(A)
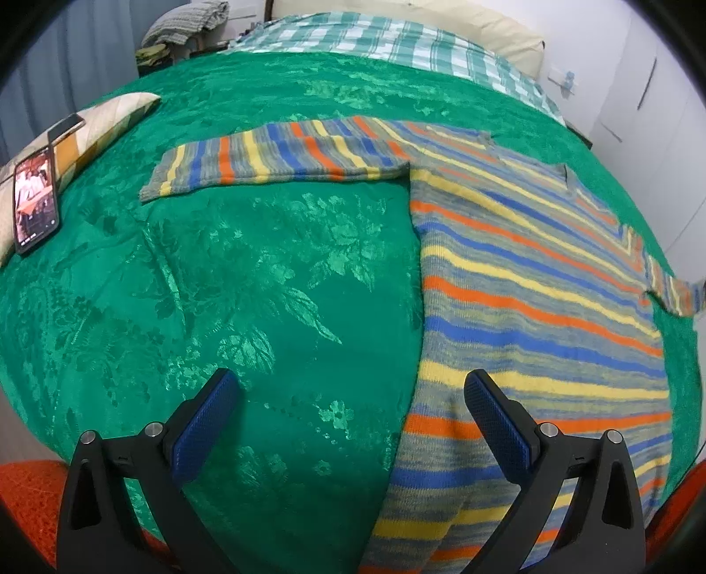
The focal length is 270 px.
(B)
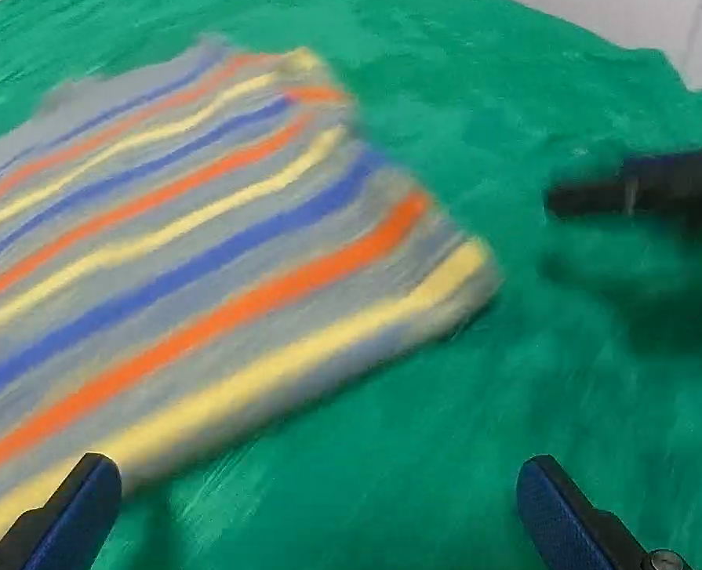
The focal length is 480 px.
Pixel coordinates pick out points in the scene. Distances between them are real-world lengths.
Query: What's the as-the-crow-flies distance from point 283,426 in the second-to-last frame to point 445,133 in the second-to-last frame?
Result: approx. 15.1 in
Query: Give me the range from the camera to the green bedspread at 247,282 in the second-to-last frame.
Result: approx. 6.1 in
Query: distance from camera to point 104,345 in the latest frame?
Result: approx. 6.1 in
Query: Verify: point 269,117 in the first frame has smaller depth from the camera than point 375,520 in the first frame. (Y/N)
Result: N
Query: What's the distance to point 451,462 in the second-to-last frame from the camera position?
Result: approx. 4.3 in
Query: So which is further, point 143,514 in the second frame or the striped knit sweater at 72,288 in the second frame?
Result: the striped knit sweater at 72,288 in the second frame
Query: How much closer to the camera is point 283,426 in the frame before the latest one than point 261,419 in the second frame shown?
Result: 1.1 in
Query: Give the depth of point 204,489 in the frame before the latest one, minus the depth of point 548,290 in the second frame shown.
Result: -3.8 in
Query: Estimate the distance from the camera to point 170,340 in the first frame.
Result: approx. 5.1 in
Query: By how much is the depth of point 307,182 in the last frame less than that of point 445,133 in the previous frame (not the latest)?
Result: 4.1 in
